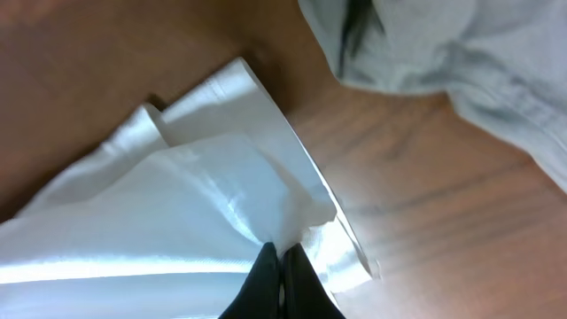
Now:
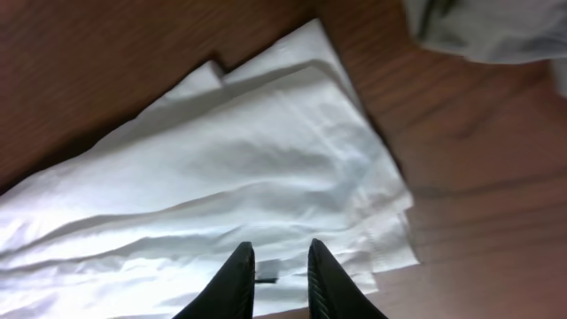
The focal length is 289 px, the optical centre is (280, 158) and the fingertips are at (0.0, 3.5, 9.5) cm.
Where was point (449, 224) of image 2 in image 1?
[393, 237]
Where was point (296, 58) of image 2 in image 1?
[227, 94]
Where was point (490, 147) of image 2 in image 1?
[416, 164]
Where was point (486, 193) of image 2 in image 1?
[420, 205]
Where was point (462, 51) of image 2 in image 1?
[373, 87]
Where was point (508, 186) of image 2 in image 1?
[436, 197]
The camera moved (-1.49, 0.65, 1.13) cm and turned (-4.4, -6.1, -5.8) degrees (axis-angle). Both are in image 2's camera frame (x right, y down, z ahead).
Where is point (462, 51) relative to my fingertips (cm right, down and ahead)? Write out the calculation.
Same point in image 1: (373, 87)
Lens distortion: small
Without the rotation = (373, 87) rotated by (4.4, 6.1, 5.8) degrees = (419, 71)
Parallax in x = 419 - 462 = -43 px
Pixels from centre = 419 - 280 = 139 px
Depth = (focal length × move right - pixels from centre × move ahead) / parallax = (289 × (-1.49) - 139 × 1.13) / (-43) = (-430.61 - 157.07) / (-43) = -587.68 / (-43) = 13.7 cm
Right of the camera ≈ 8.8 cm
Down from the camera ≈ -5.1 cm
From the fingertips = (right, down, depth) - fingertips = (8.8, -5.1, 13.7) - (0.0, 3.5, 9.5) = (8.8, -8.6, 4.2) cm
Would closing now pinch that exact spot? no
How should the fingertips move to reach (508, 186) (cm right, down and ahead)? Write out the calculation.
Same point in image 1: (436, 197)
Lens distortion: small
Without the rotation = (436, 197) rotated by (4.4, 6.1, 5.8) degrees = (472, 194)
Parallax in x = 472 - 508 = -36 px
Pixels from centre = 472 - 280 = 192 px
Depth = (focal length × move right - pixels from centre × move ahead) / parallax = (289 × (-1.49) - 192 × 1.13) / (-36) = (-430.61 - 216.96) / (-36) = -647.57 / (-36) = 18.0 cm
Right of the camera ≈ 14.4 cm
Down from the camera ≈ 1.8 cm
From the fingertips = (right, down, depth) - fingertips = (14.4, 1.8, 18.0) - (0.0, 3.5, 9.5) = (14.4, -1.7, 8.5) cm
Would closing now pinch that exact spot? no
